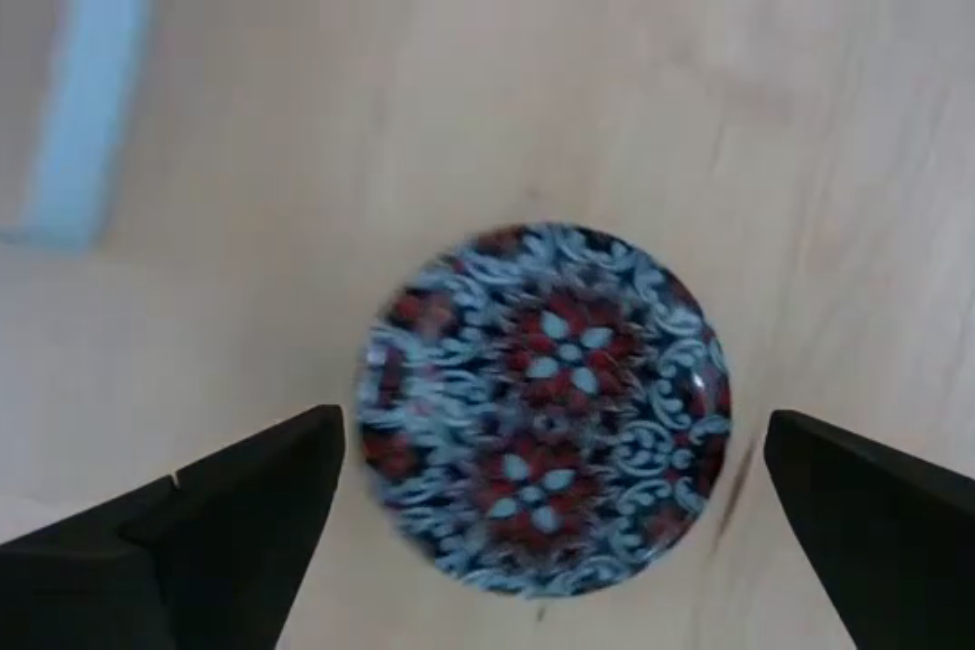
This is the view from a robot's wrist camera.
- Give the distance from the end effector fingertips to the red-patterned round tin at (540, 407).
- approximately 1.7 cm
